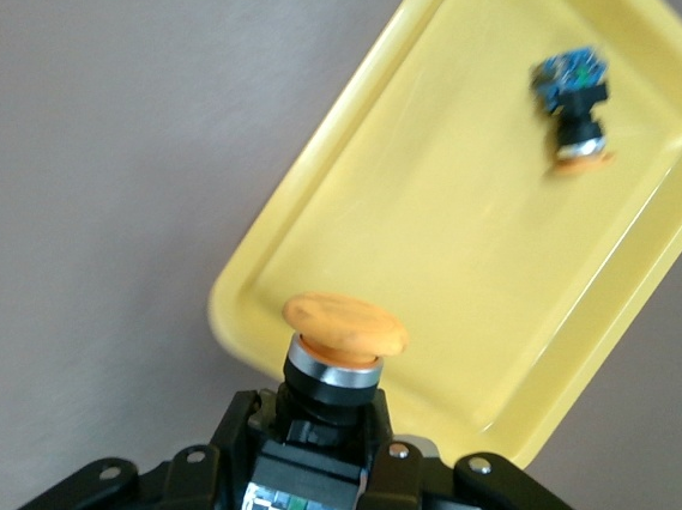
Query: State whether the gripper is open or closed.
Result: The gripper is closed around an object.
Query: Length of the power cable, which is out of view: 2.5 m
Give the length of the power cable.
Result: 2.5 m
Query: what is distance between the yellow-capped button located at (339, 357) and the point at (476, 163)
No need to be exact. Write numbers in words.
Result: Two hundred twenty-four millimetres
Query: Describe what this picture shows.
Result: A black gripper holds an orange-capped push button near the edge of a yellow tray, which has a similar button lying in it, on a grey surface.
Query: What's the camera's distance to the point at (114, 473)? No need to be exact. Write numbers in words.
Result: One hundred seven millimetres
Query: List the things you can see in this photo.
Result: A yellow tray, two push buttons with orange caps, a black gripper and a grey surface are in view.
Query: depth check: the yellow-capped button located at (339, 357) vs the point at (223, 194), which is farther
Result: The point at (223, 194)
